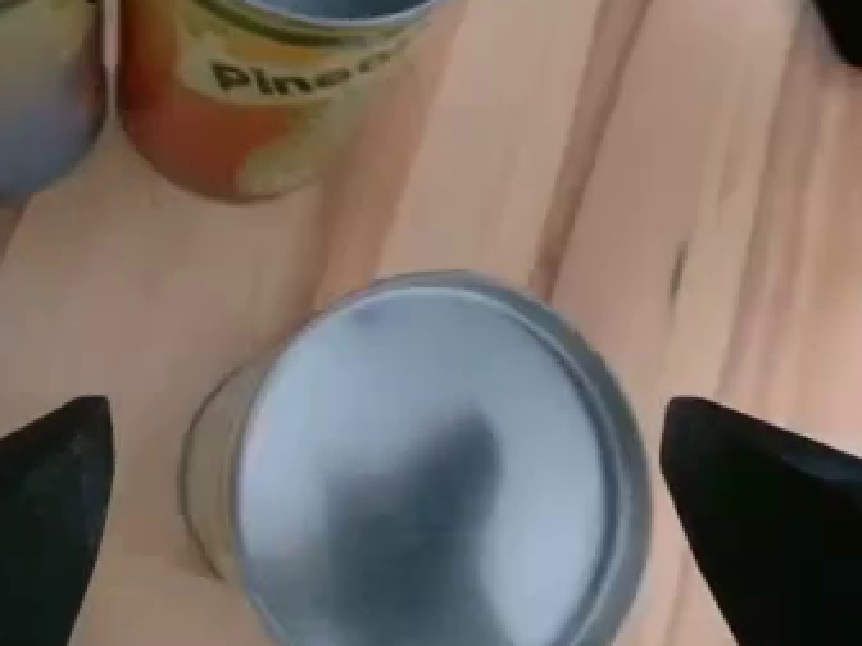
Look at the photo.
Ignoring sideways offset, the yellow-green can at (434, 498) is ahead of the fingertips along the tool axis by 0.7 centimetres.
